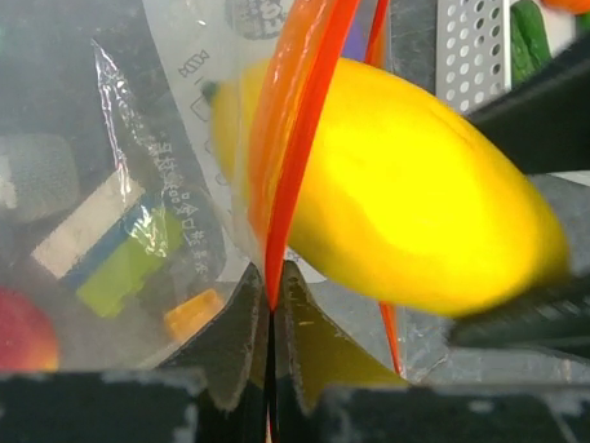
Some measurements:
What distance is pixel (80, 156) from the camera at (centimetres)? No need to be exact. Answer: 32 centimetres
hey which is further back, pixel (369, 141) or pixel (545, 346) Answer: pixel (545, 346)
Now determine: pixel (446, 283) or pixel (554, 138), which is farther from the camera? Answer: pixel (554, 138)
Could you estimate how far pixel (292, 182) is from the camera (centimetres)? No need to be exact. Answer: 11 centimetres
